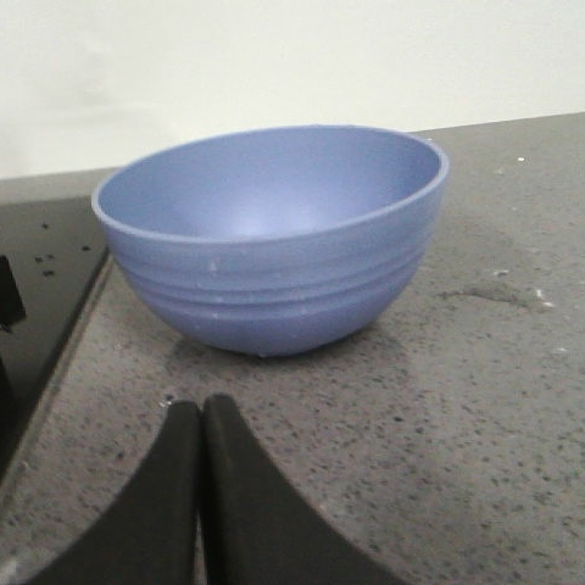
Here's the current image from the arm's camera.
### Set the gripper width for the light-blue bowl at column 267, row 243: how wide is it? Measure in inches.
4.7 in.

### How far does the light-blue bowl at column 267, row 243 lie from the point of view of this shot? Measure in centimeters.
19.4 cm.

